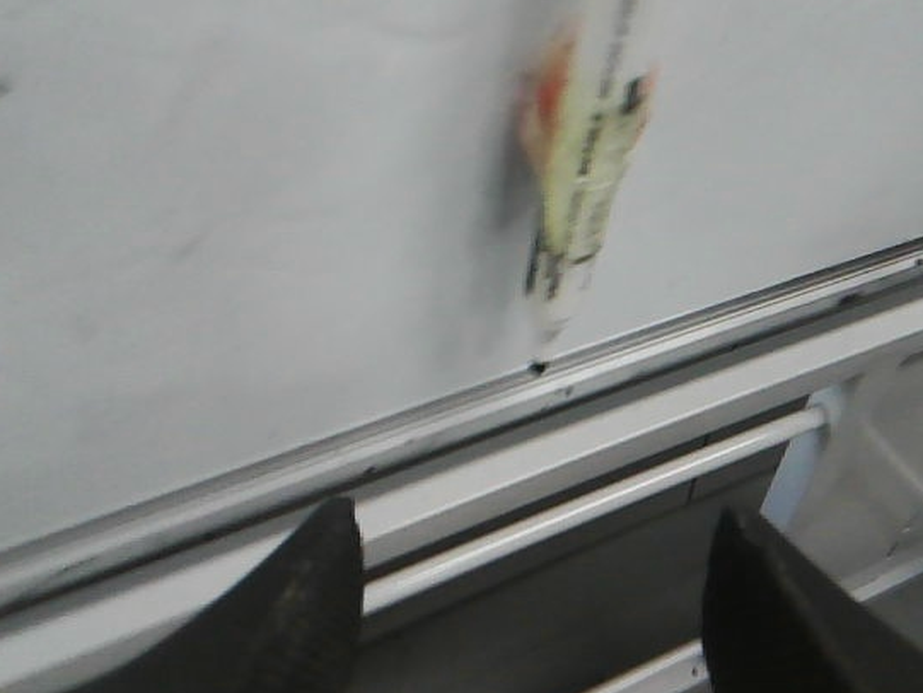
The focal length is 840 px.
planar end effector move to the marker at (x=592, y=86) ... right: 0.4 inches, up: 2.3 inches
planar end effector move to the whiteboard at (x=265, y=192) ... left: 2.1 inches, up: 1.5 inches
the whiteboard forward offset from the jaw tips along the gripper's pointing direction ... 2.8 inches
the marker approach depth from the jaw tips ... 2.6 inches
